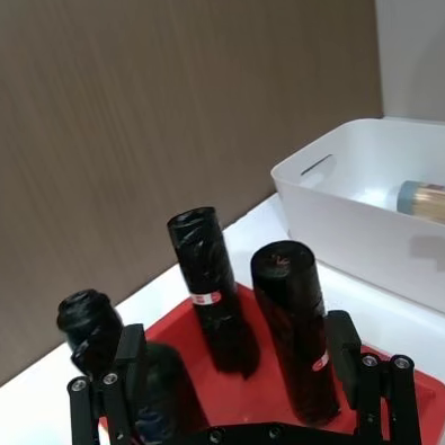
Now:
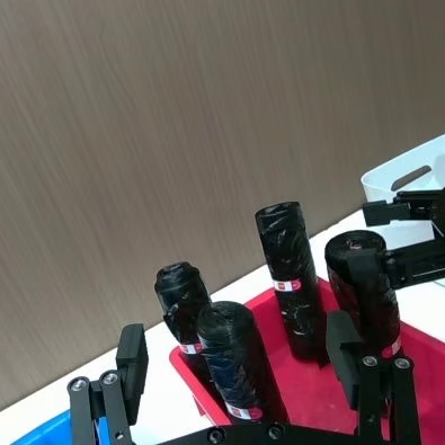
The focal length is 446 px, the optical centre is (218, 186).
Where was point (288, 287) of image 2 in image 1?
[208, 300]
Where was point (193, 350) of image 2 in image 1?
hidden
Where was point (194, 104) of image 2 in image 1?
[87, 97]
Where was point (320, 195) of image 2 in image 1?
[227, 188]
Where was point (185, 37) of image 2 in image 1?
[72, 20]
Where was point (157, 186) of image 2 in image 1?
[49, 193]
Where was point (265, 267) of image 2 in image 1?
[174, 268]
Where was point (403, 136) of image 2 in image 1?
[303, 124]
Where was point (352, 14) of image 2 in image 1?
out of view
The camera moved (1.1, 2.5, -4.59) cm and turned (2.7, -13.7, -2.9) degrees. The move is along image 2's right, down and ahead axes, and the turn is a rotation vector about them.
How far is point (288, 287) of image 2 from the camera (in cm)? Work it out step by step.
In image 1: (208, 300)
Lens distortion: small
With the camera's turn undone = (208, 300) rotated by (-2.7, 13.7, 2.9) degrees = (310, 328)
Shift in y = 328 - 287 = 41 px
Pixels from centre = 328 - 186 = 142 px
Depth = (focal length × move down - pixels from centre × move ahead) / shift = (446 × 2.5 - 142 × (-4.59)) / 41 = (1115 - (-651.78)) / 41 = 1766.78 / 41 = 43.1 cm
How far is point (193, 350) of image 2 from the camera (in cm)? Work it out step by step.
In image 1: hidden, so can't triangulate
Depth ≈ 39.4 cm
